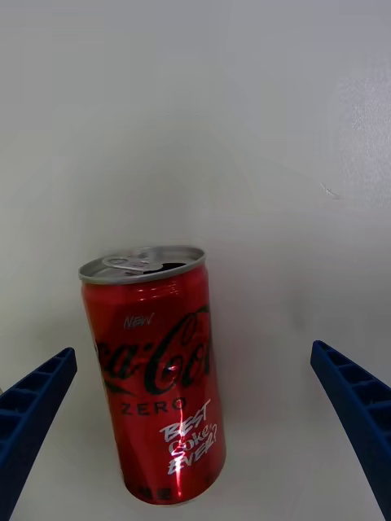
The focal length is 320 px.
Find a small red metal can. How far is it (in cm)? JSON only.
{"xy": [160, 379], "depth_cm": 11.8}
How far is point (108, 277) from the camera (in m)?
0.116
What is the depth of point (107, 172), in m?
0.157
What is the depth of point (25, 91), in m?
0.157
